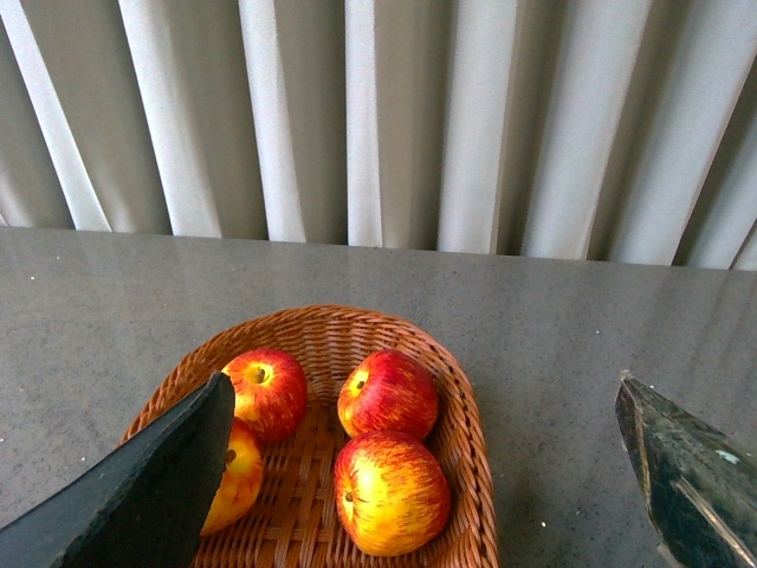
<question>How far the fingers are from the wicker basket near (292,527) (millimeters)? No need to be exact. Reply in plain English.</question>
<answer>Around 261 mm, I'd say.</answer>
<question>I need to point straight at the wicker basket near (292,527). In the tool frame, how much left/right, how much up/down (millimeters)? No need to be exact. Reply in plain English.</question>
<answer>Go 65 mm left and 225 mm down.</answer>
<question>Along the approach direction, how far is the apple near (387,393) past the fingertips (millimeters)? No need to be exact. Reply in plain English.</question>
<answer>Estimated 169 mm.</answer>
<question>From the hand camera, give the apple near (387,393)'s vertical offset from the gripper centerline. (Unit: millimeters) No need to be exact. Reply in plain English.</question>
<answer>Moving 156 mm down aligns it.</answer>
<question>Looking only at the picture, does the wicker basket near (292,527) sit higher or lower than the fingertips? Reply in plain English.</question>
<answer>The wicker basket near (292,527) is lower in the picture.</answer>
